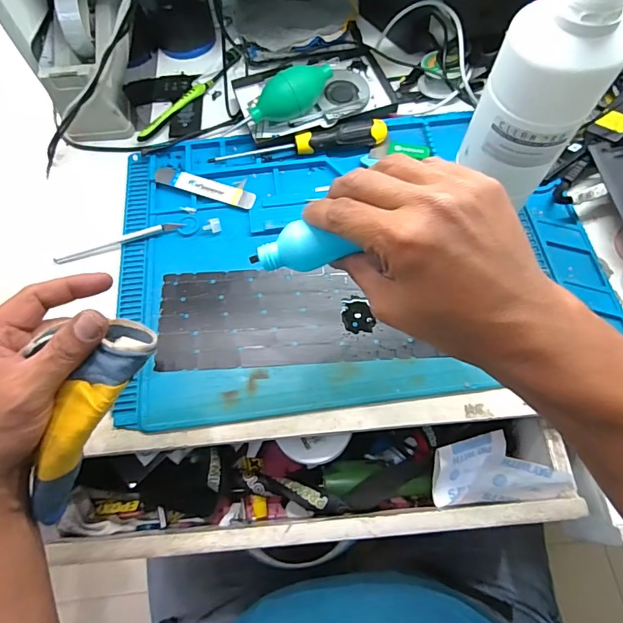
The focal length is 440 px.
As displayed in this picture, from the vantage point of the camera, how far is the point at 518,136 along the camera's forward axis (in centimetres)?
32.8

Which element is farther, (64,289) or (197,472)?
(197,472)

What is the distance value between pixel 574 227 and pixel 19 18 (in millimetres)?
615

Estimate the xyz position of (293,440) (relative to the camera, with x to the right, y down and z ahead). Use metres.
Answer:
(-0.018, 0.121, 0.430)

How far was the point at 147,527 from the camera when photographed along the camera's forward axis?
0.454 m

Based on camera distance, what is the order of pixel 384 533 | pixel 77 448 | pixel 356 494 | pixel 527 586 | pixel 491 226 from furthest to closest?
pixel 527 586 > pixel 356 494 > pixel 384 533 > pixel 77 448 > pixel 491 226

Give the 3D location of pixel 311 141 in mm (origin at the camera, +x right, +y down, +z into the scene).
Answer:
(0, -191, 478)

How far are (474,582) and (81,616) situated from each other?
921 millimetres

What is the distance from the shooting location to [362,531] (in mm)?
380

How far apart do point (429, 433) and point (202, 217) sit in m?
0.316

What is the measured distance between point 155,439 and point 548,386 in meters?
0.309

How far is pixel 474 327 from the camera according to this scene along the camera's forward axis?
0.732 feet

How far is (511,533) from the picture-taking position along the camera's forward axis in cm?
52.0

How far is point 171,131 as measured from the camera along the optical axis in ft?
1.678

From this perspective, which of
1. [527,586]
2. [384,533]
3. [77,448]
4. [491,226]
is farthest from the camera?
[527,586]

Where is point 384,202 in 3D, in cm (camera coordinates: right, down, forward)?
(3.8, -5.7, 22.5)

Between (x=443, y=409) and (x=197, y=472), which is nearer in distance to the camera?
(x=443, y=409)

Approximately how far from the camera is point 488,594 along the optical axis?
48.6cm

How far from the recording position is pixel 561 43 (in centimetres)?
27.0

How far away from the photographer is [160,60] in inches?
22.06

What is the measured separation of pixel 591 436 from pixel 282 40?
0.559 m

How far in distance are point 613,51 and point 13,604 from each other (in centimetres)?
52.5

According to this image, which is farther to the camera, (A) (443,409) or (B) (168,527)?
(B) (168,527)
